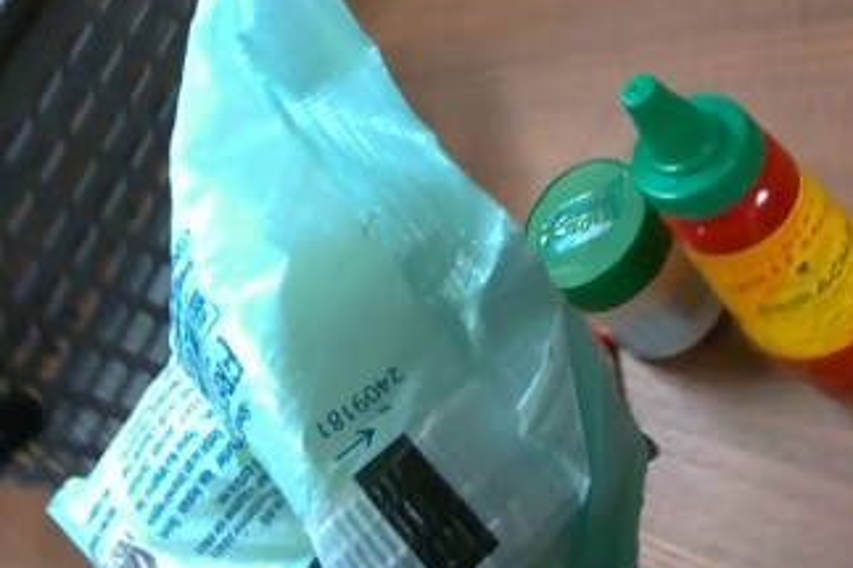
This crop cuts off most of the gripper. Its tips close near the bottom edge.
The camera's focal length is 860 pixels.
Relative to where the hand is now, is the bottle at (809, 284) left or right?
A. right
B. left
A
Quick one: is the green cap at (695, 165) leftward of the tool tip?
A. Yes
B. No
B
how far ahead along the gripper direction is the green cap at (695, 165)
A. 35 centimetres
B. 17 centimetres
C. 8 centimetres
B
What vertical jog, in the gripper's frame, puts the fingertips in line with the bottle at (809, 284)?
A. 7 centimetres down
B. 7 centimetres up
A
